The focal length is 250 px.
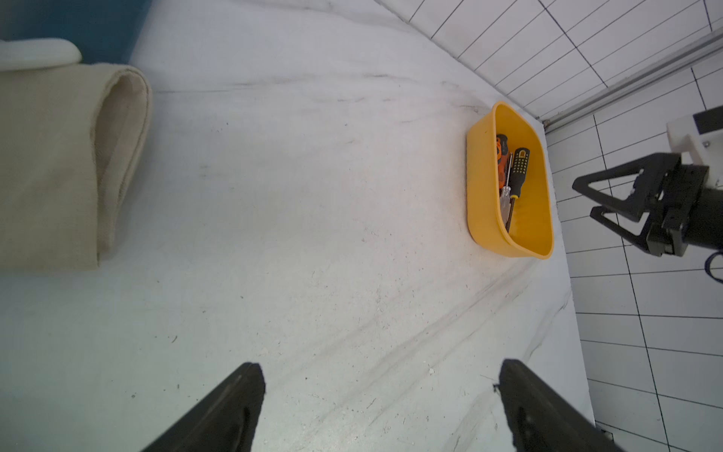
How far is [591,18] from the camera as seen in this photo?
0.471 m

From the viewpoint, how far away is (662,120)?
55.5cm

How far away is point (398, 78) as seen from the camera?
392 millimetres

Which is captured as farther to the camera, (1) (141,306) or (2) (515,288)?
(2) (515,288)

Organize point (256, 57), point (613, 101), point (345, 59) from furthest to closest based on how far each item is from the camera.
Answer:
1. point (613, 101)
2. point (345, 59)
3. point (256, 57)

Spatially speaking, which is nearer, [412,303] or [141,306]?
[141,306]

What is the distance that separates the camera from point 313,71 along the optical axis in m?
0.307

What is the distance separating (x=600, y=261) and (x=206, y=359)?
775mm

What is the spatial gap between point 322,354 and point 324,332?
0.062 feet

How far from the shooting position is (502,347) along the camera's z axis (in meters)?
0.406

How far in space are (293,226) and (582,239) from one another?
71.0 cm

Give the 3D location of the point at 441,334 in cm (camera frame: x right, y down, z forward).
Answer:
(9.4, 13.5, 34.0)

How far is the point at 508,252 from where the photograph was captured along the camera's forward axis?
0.392 m

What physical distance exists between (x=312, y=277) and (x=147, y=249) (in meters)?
0.133

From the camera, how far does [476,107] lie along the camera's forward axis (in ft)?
1.681

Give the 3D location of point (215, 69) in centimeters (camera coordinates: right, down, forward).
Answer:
(-15.0, -14.2, 24.4)

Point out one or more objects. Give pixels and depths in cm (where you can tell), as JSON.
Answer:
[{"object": "screwdrivers", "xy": [518, 168], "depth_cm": 46.3}, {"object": "beige cloth", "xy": [50, 164]}]

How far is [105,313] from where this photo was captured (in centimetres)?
17.3
